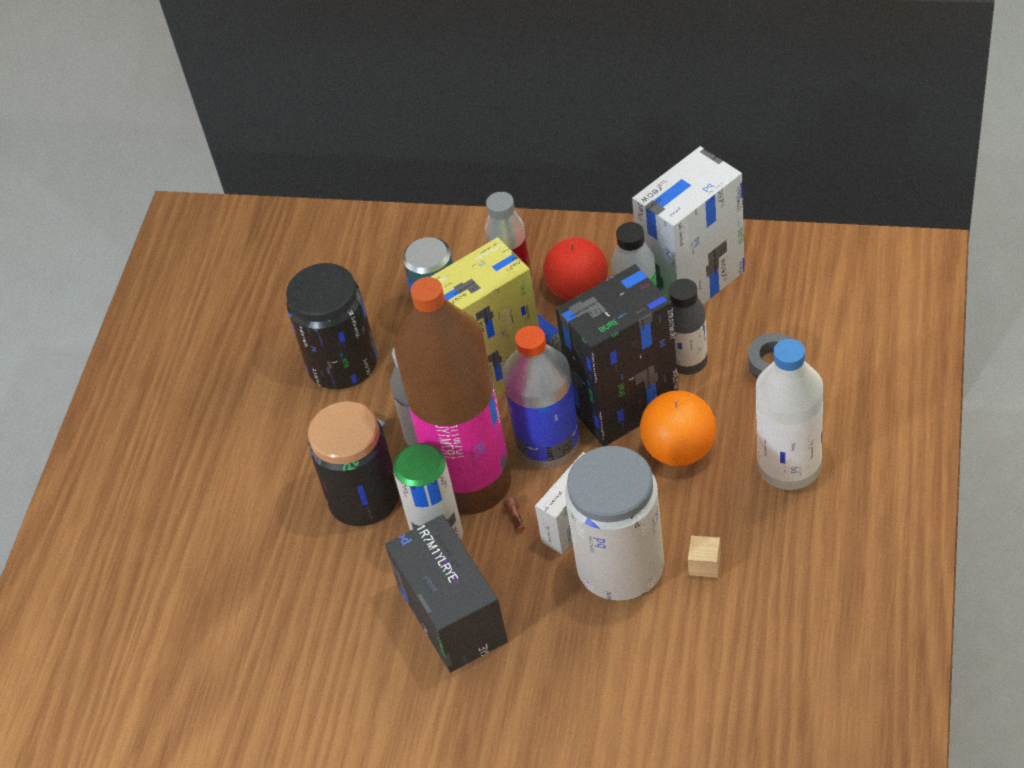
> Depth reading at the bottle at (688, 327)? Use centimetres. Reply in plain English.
It's 199 centimeters away.
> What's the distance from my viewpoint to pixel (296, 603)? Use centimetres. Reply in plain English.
About 192 centimeters from the camera.
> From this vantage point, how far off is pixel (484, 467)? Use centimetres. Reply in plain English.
191 centimeters or so.
